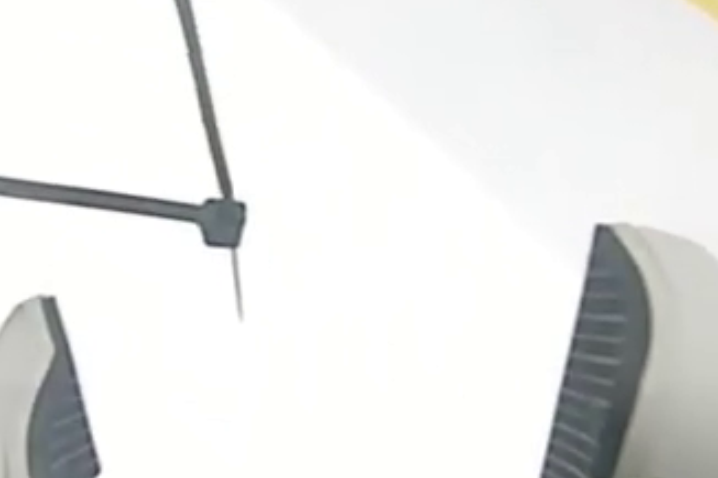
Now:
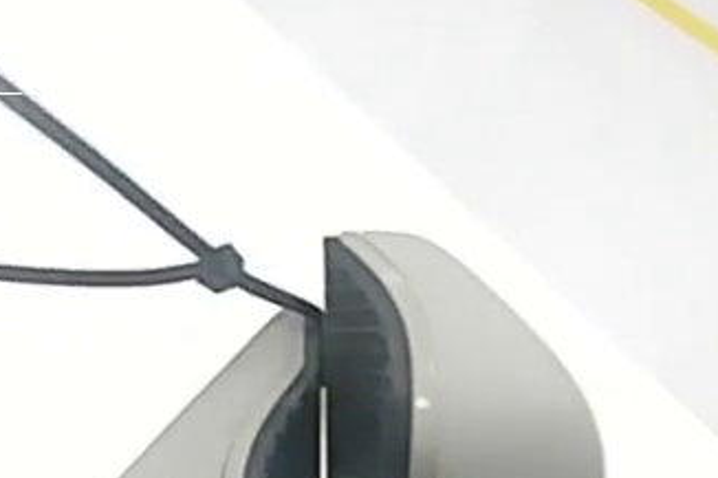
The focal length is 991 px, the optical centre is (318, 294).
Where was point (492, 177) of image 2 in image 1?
[449, 116]
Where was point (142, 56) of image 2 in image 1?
out of view
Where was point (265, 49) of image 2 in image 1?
out of view
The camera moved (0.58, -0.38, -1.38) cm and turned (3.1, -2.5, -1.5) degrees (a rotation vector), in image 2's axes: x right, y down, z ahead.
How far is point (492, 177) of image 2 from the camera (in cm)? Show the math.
Same point in image 1: (449, 116)
Lens distortion: small
With the camera's turn undone = (449, 116) rotated by (-3.1, 2.5, 1.5) degrees = (496, 174)
Parallax in x = 496 − 492 = 4 px, too small to triangulate
Estimated depth ≈ 178.9 cm
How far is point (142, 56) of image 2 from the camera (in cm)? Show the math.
Same point in image 1: out of view, so can't triangulate
Estimated depth ≈ 64.6 cm
